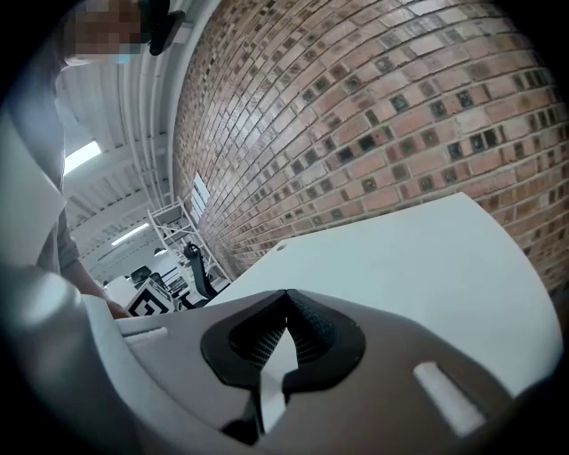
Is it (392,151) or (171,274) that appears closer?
(392,151)

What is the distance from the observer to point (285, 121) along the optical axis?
44.3cm

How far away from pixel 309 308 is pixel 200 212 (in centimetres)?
197.9

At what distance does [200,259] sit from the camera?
123.8 centimetres

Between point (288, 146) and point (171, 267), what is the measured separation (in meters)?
4.46

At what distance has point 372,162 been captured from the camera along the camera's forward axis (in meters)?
0.35

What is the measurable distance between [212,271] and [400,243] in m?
3.41

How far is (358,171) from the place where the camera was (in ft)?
1.27

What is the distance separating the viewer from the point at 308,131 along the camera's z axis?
0.42 meters

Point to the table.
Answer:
(417, 267)

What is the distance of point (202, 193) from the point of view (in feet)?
4.25

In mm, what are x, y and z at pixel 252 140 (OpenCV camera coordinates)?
(-166, -413, 583)

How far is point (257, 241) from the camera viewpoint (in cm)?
99.6

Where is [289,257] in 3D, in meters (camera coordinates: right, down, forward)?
(0.013, 0.124, 0.512)

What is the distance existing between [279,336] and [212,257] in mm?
2669

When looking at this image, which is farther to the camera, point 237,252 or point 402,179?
point 237,252

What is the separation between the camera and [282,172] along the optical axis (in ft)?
1.88

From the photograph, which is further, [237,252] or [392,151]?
[237,252]
